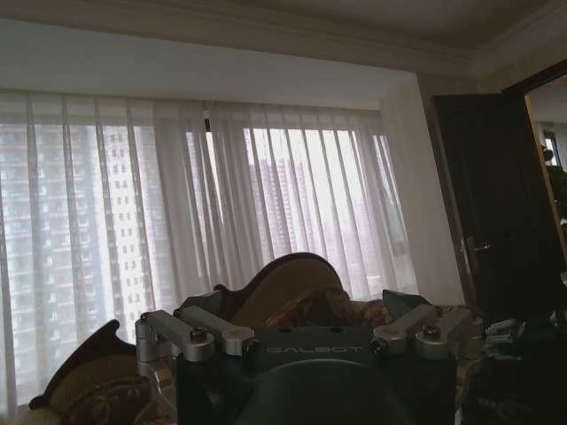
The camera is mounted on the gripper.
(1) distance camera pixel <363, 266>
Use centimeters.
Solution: Pixel <363, 266> sits about 312.7cm away.
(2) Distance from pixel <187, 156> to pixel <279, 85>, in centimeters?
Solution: 84.7cm
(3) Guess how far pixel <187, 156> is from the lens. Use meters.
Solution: Pixel <187, 156> sits about 2.593m away.
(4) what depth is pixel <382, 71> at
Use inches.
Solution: 95.3in or so.
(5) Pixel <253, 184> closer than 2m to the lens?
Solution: No
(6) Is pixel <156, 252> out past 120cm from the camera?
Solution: Yes
